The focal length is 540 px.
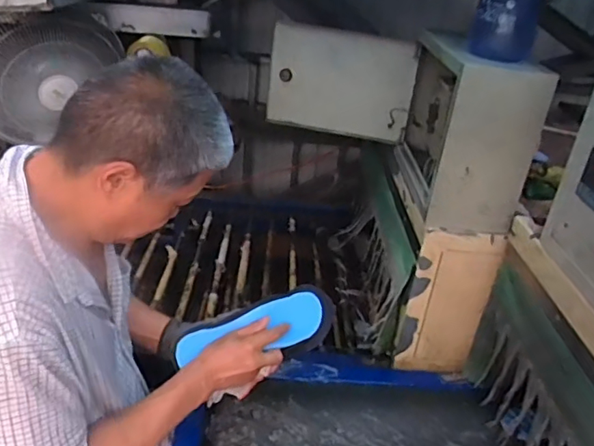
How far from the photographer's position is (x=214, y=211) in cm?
199.4

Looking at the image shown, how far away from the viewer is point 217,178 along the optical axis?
8.221ft

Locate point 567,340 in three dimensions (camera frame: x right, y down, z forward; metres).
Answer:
(0.397, 0.171, 0.793)

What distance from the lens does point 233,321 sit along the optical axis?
0.942 meters

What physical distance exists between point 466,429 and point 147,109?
814 mm

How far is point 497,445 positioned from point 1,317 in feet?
2.773

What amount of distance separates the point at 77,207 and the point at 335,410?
0.604m

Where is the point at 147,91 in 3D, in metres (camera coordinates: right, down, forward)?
(-0.183, -0.162, 0.652)

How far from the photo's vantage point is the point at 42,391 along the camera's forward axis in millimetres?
638

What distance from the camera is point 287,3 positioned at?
213.3 cm

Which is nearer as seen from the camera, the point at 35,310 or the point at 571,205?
the point at 35,310

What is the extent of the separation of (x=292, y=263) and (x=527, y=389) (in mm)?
889

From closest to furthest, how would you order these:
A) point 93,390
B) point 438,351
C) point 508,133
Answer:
point 93,390, point 508,133, point 438,351

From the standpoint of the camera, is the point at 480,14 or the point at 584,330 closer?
the point at 584,330

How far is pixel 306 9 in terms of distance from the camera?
213.0 centimetres

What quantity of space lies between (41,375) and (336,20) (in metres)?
1.856

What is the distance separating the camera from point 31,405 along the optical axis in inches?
24.89

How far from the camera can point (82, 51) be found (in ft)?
5.346

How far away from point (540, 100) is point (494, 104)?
0.087 meters

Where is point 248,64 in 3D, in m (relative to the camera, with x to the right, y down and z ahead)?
(-0.235, -0.770, 2.571)

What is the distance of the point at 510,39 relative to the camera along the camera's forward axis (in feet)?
3.310

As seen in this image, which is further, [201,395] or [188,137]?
[201,395]

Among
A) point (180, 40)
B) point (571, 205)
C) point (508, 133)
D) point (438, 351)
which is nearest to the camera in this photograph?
point (571, 205)
